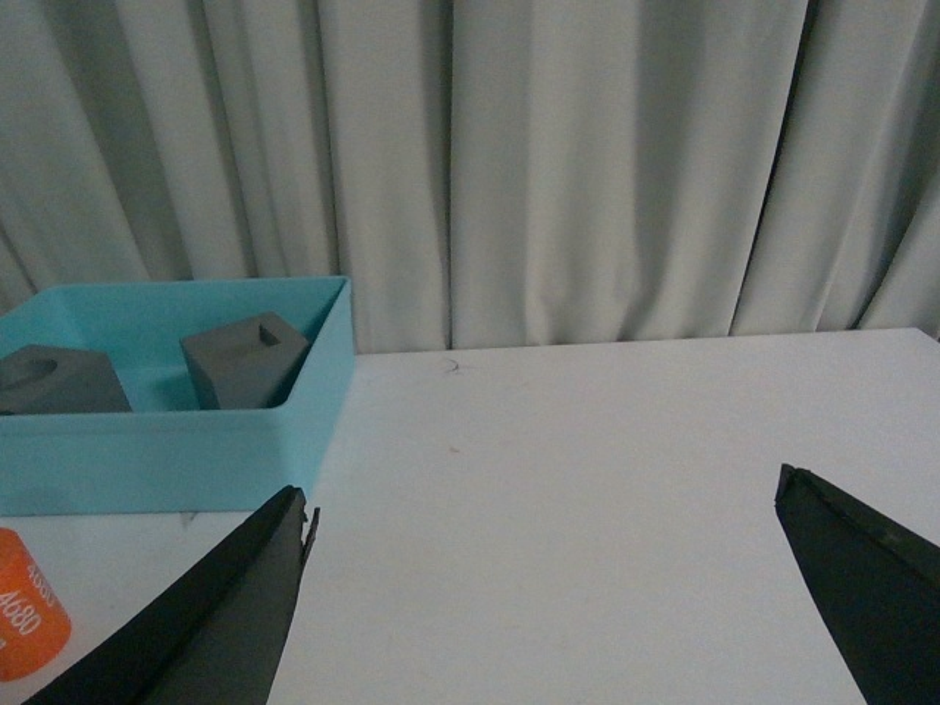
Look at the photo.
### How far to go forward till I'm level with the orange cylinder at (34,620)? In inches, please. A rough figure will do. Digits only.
6

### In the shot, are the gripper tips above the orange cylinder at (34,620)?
Yes.

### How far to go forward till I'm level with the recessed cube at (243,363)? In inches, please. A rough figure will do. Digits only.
14

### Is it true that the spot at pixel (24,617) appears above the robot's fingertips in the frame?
No.

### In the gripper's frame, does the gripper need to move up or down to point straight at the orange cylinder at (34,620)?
down

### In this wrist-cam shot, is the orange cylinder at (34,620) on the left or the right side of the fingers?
left

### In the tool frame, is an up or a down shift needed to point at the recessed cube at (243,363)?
down

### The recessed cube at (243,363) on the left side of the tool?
Yes.

